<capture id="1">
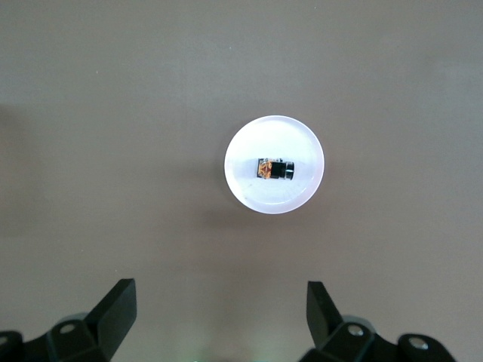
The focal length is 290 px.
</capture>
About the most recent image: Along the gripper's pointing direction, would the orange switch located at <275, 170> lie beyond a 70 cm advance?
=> no
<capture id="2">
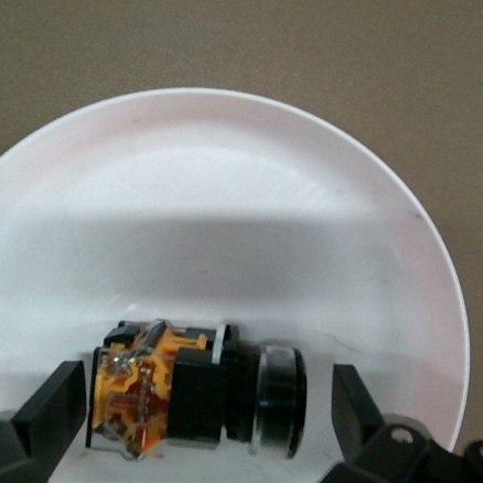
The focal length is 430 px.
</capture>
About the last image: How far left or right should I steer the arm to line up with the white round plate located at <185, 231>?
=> left: 0.9 cm
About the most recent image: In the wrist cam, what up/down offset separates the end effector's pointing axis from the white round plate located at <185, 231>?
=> up: 5.7 cm
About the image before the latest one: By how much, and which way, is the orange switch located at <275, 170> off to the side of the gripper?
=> right: 7.2 cm
